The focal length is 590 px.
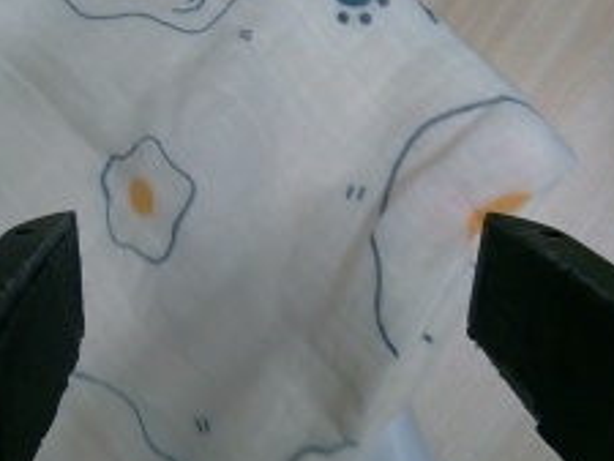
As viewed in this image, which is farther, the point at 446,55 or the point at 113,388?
the point at 446,55

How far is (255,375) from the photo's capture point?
14.7cm

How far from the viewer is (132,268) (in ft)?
0.474

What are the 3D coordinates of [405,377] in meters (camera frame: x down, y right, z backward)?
(0.036, 0.023, -0.149)

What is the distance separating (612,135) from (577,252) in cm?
10.8

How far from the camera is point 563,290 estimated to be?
0.085m

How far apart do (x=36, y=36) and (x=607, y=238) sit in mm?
166

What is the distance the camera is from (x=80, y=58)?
144 millimetres

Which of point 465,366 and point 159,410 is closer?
point 159,410

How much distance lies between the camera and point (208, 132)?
14.3 centimetres

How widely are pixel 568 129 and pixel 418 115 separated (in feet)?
0.163

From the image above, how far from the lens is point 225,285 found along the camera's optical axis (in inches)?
5.76

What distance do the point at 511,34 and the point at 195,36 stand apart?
0.302 ft

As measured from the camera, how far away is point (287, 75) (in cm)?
15.1

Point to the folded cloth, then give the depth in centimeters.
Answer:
[195,200], 14.3 centimeters

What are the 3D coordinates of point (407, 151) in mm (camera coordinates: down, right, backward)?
(-21, 25, -158)

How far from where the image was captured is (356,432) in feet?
0.473
